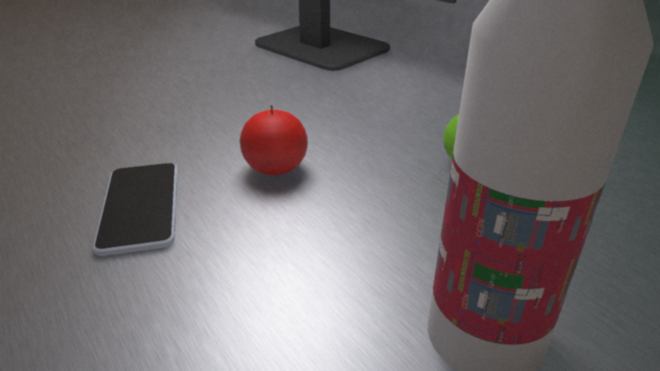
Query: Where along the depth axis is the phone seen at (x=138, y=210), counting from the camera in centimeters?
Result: 51.7 cm.
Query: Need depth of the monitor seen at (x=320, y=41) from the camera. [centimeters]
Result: 92.7 cm.
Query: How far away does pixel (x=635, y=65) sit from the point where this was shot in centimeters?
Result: 24.0 cm.
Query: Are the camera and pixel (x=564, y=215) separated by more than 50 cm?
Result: No.
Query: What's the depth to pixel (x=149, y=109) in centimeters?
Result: 73.9 cm.
